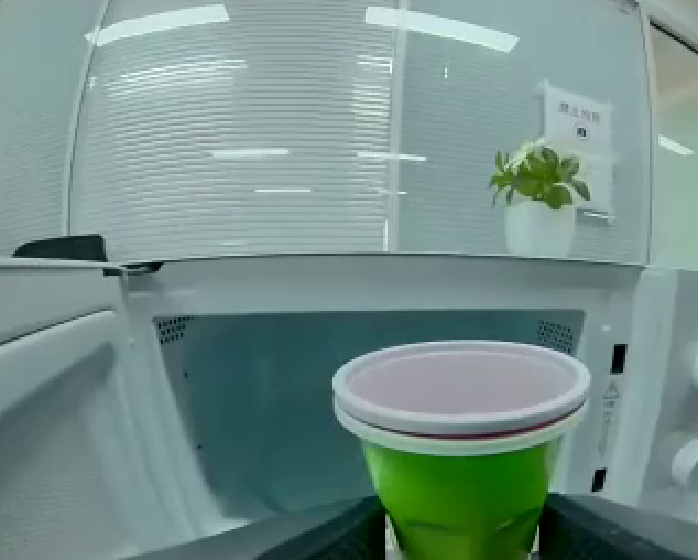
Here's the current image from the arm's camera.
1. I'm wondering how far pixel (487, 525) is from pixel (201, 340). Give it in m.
Roughly 0.216 m in a straight line.
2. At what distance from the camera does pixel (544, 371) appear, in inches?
Looks like 3.2 in.
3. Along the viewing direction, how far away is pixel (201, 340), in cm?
It's roughly 23.1 cm from the lens.
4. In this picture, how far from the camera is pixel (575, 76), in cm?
It's about 104.9 cm away.
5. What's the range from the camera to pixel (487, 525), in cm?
It's about 6.2 cm away.
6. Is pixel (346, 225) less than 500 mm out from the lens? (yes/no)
No.
